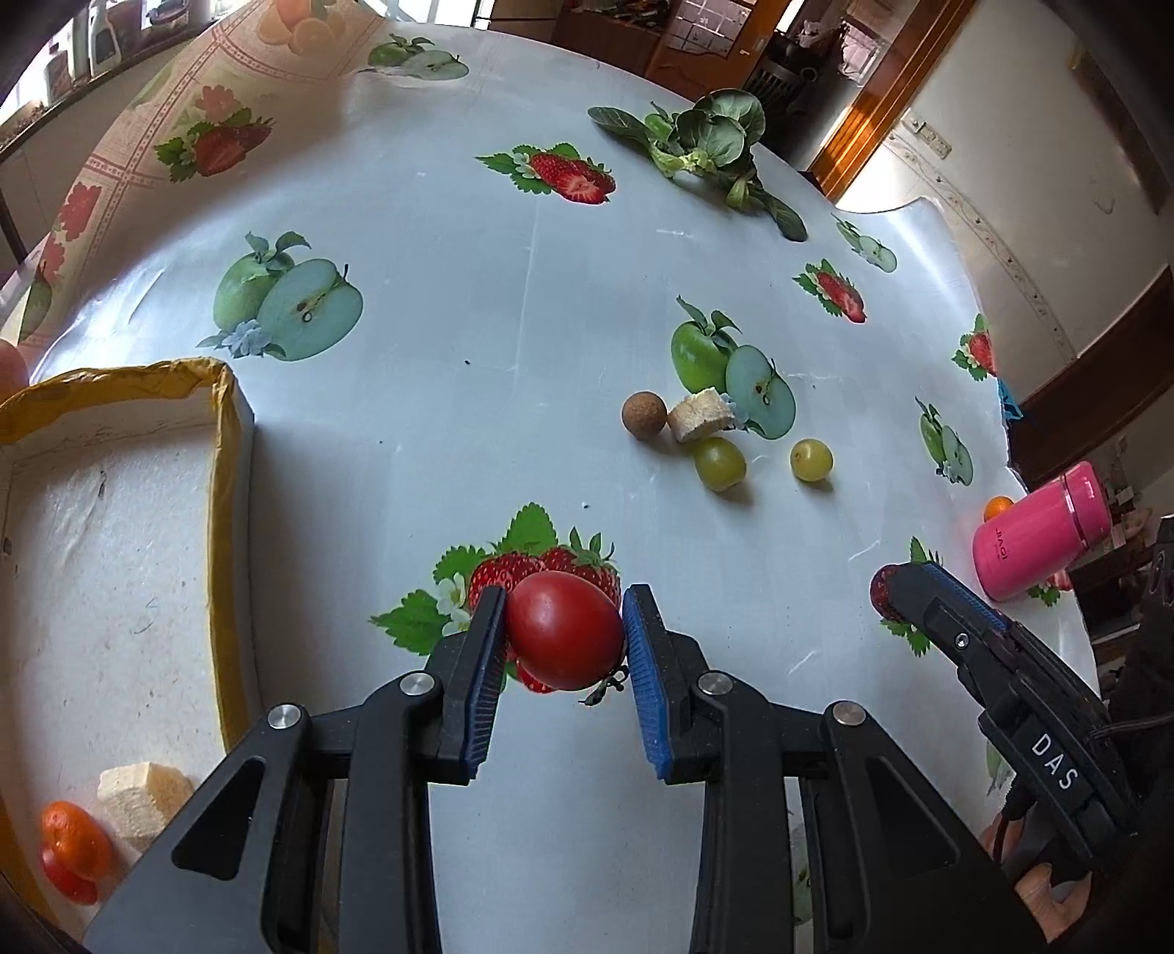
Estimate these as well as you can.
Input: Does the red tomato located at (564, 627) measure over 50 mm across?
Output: no
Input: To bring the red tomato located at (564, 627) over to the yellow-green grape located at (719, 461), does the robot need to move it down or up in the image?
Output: up
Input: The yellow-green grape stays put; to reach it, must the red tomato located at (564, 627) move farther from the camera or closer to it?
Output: farther
